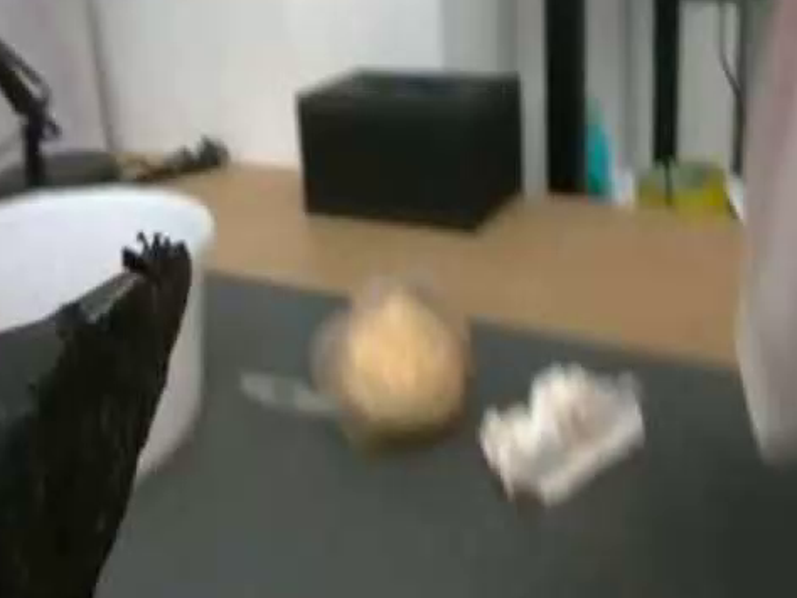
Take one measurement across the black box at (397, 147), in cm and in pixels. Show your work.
Actual size ≈ 22.3 cm
Endpoints: (300, 144), (521, 153)
Apparent size = √((521 - 300)² + (153 - 144)²) = 221 px
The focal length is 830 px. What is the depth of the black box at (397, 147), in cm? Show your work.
Depth = focal length × actual size / apparent size = 830 × 22.3 / 221 = 83.8 cm
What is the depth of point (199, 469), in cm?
47.6
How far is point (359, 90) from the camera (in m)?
0.838
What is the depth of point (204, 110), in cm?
106.5
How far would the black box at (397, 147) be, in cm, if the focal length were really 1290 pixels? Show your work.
Depth = focal length × actual size / apparent size = 1290 × 22.3 / 221 = 130.2 cm
